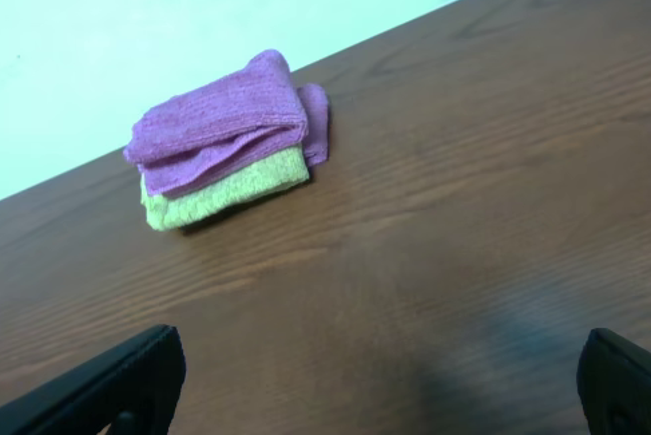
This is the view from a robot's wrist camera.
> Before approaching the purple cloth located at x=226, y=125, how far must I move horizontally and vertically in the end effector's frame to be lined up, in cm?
left: 12.3 centimeters, then down: 3.3 centimeters
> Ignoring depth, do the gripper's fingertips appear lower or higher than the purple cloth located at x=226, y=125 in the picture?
lower
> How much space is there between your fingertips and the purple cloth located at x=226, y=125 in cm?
30.1 centimeters
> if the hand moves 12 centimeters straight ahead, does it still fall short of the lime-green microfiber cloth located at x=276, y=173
yes
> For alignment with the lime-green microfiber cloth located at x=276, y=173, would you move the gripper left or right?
left
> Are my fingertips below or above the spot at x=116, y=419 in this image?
above
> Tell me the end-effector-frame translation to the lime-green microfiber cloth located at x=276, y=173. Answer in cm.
left: 8.7 centimeters, then down: 7.7 centimeters, then forward: 27.6 centimeters
